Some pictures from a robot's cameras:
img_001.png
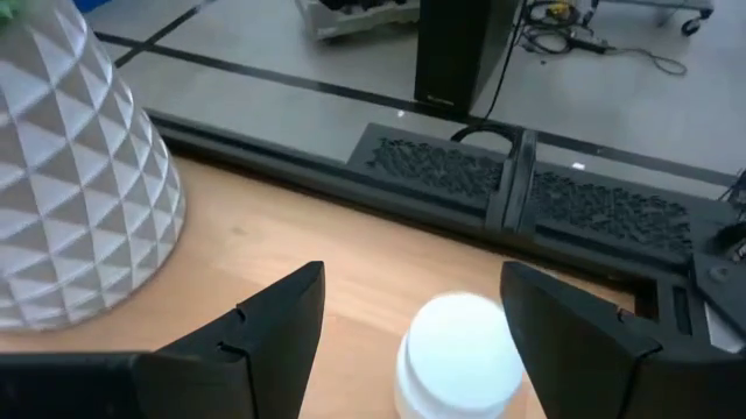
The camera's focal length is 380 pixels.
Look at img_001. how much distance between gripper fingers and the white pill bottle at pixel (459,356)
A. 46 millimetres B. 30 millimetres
B
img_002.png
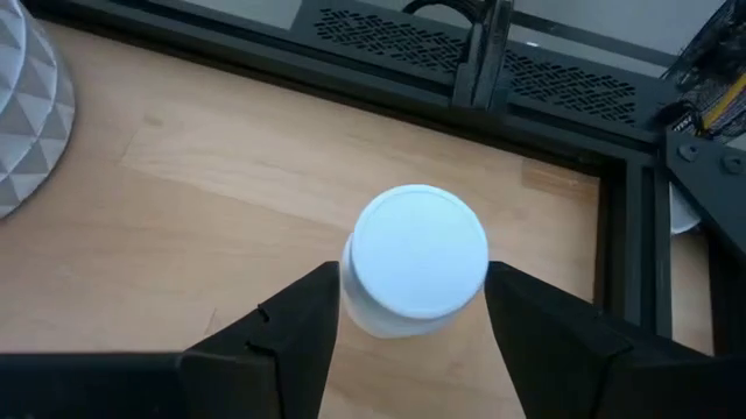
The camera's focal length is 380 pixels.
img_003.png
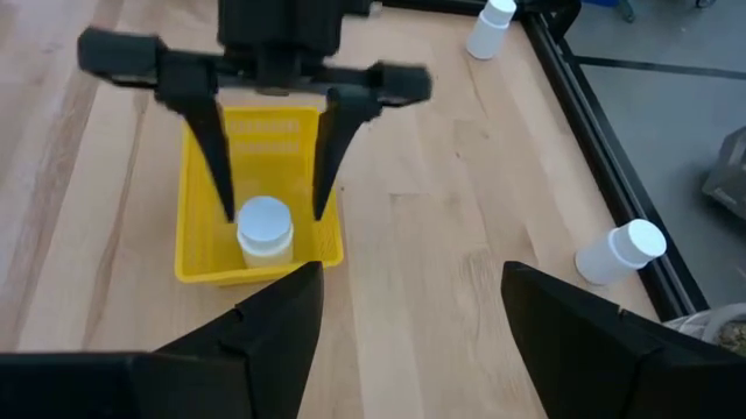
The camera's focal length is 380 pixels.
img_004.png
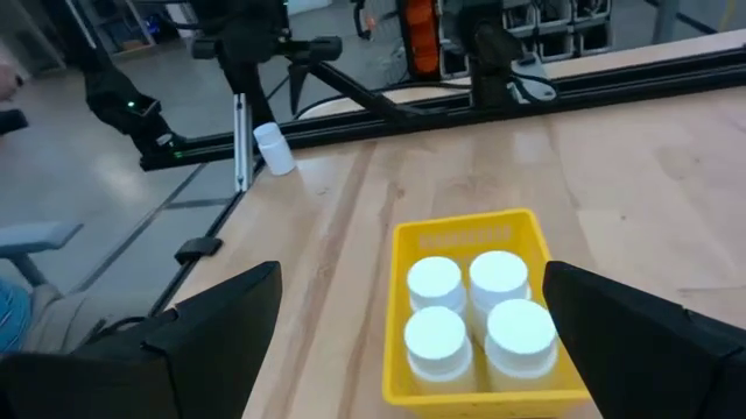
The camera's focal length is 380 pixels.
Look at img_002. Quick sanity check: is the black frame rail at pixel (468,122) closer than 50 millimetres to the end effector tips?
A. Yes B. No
B
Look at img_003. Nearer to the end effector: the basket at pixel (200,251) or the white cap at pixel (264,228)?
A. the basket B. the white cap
B
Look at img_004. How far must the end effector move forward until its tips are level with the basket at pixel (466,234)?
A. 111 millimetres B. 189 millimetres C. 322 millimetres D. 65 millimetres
B
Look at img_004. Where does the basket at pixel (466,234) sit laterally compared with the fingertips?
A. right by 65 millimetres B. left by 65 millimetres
A
